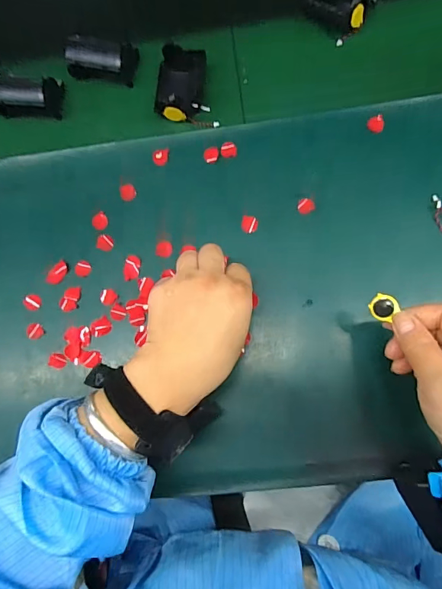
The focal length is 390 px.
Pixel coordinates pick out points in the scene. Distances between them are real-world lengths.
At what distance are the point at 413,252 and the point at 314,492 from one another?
0.275 meters

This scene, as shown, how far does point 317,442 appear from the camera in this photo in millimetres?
349

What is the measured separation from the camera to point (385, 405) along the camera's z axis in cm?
34.9

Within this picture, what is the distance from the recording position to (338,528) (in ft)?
1.248

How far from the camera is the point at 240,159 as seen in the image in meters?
0.405

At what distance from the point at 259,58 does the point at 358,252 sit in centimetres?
25.4

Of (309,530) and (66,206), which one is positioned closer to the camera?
(309,530)

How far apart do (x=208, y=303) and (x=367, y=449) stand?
0.198 metres

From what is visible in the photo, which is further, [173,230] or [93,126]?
[93,126]

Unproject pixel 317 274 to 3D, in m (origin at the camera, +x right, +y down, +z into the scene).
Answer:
(0.093, -0.019, 0.378)

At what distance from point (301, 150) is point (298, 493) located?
36.4 cm

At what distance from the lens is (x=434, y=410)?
0.262 m

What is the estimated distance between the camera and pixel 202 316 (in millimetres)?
283

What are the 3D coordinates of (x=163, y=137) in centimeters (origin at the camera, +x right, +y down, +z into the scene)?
(-6.0, -16.6, 41.4)

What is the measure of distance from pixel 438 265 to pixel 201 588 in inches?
12.85

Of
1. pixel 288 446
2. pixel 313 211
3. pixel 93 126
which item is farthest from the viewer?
pixel 93 126

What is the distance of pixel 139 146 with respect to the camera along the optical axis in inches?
16.43

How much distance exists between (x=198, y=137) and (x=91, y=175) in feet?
0.393

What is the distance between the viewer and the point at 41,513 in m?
0.249

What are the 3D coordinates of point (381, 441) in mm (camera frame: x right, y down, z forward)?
(141, 129, 343)

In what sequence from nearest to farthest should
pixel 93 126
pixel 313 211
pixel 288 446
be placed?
pixel 288 446 → pixel 313 211 → pixel 93 126

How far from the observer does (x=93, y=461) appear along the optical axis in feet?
0.846
